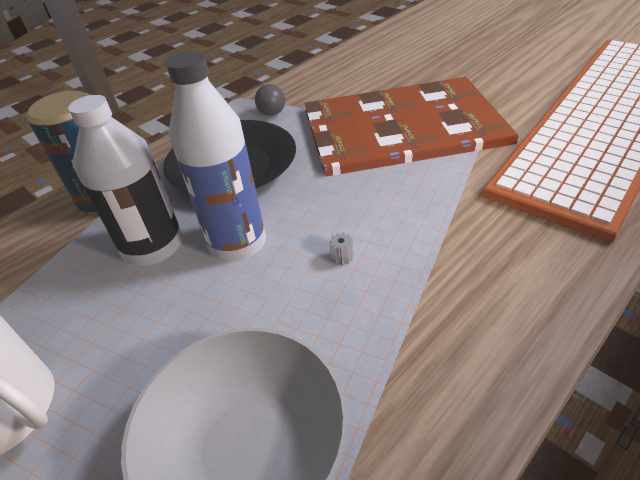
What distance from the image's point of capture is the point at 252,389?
0.365 meters

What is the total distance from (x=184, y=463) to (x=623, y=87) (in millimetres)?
668

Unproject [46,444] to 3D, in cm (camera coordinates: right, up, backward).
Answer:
(-20.3, -15.2, -35.3)

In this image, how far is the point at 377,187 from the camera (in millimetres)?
538

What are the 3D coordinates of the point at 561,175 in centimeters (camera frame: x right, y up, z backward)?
(25.4, 6.8, -50.2)

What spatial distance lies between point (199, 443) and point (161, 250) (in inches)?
8.02

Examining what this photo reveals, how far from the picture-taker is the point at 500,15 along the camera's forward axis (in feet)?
2.848

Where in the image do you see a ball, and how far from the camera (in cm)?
(270,99), 64.2 cm

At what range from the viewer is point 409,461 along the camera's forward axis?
32.4 centimetres

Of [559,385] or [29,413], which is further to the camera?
[559,385]

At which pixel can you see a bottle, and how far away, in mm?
(213, 161), 392 mm

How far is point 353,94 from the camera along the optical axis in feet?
2.299

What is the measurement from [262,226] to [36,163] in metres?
1.897

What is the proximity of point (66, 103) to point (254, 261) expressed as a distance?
24.9 centimetres

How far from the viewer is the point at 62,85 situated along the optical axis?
98.84 inches

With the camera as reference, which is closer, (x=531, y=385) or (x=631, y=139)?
(x=531, y=385)

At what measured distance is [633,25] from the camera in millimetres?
791

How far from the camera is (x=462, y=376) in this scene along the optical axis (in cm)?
36.6

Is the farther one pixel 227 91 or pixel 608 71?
pixel 227 91
